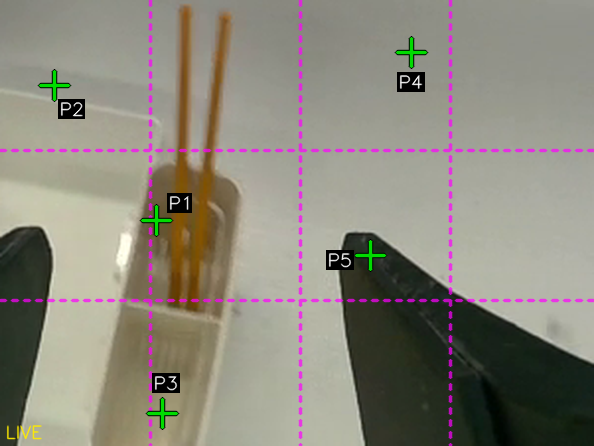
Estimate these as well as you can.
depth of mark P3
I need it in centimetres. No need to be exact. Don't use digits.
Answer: Forty-two centimetres.
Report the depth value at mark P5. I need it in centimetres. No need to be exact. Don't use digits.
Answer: Thirteen centimetres.
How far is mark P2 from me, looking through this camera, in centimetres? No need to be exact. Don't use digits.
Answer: Forty-eight centimetres.
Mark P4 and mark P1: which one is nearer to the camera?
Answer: Mark P1.
